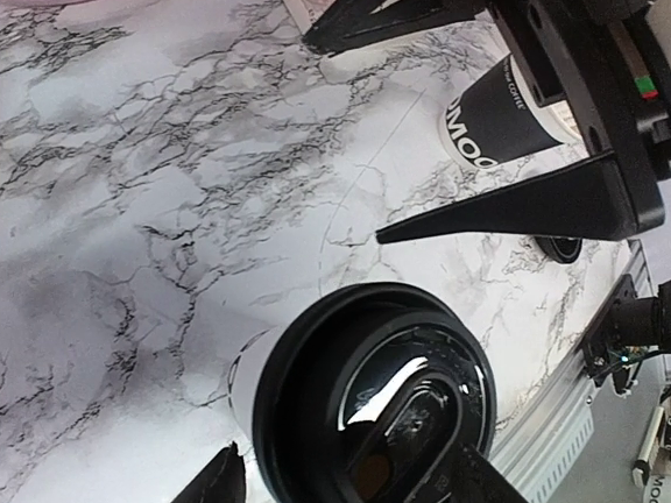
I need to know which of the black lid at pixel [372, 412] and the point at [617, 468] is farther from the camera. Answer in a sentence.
I'd go with the point at [617, 468].
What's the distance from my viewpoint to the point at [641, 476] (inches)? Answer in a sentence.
That's 16.0 inches.
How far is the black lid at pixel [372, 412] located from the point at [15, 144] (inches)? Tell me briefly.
Just about 8.8 inches.
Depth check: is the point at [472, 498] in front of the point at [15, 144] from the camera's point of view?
yes
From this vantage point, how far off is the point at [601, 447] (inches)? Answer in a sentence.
That's 14.6 inches.
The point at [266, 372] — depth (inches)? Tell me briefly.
Close to 4.0 inches.
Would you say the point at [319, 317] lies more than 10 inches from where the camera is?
no
